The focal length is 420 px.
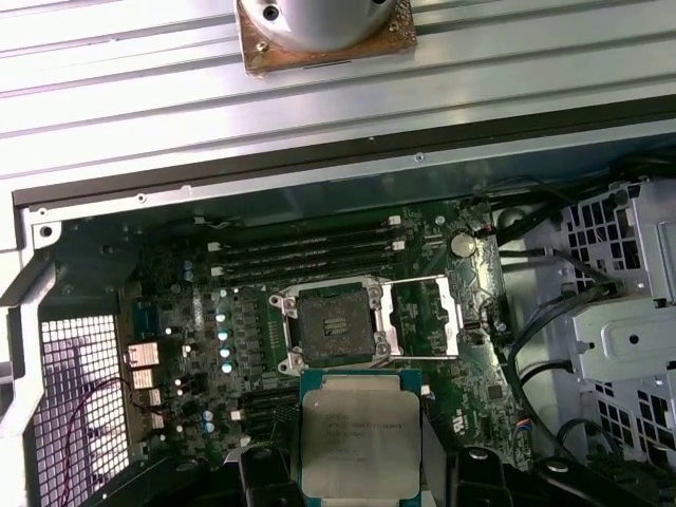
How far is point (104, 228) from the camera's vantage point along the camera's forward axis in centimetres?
26.1

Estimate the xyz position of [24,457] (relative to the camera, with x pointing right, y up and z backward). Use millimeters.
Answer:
(-153, -98, -204)

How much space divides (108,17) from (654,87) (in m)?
0.496

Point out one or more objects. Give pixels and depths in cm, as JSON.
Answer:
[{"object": "motherboard", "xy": [191, 318], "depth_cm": 34.8}, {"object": "cpu cover", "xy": [425, 318], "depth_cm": 34.4}]

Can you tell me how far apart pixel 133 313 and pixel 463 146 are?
0.280 meters

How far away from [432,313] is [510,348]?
0.221ft

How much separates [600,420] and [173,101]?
0.461 meters

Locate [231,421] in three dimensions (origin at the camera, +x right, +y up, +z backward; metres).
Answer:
(-0.084, -0.133, -0.337)

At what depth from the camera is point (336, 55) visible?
1.221ft

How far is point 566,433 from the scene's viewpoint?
1.060 feet

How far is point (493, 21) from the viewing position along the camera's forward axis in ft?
1.246

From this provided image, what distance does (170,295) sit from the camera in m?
0.350

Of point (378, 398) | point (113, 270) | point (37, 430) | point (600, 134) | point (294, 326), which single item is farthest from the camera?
point (294, 326)

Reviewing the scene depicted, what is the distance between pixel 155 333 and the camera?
34.3 centimetres

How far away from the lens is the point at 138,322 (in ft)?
1.111

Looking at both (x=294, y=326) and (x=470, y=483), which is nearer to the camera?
(x=470, y=483)

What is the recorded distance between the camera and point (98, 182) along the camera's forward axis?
205 mm

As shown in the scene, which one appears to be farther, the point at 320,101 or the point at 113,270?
the point at 320,101
